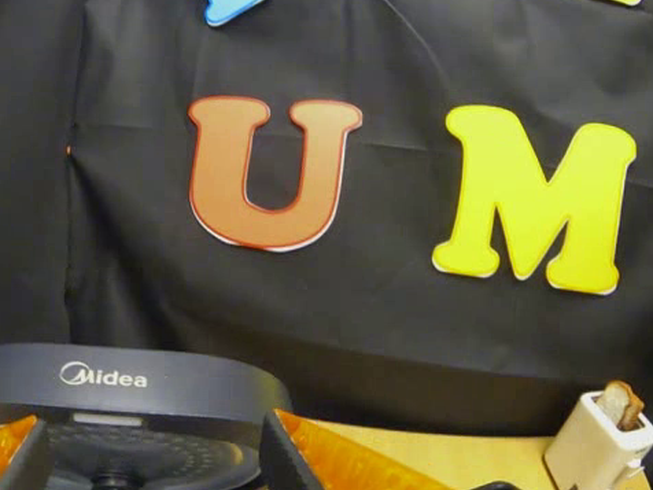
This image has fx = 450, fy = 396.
The distance from the camera to point (29, 179) is 740 millimeters.
Between point (524, 330) and point (287, 199), the one more in the foreground is point (524, 330).
The camera sees point (117, 165) at a depth of 792 millimeters.
Between point (240, 83) and point (431, 486), the greater distance from the camera belongs to point (240, 83).
Looking through the camera, point (50, 217) is about 794 millimeters away.
Measured point to point, point (29, 179) and point (287, 199) are 548 millimeters apart.
The direct distance between point (50, 217) and point (117, 165) works out to 209 millimeters.
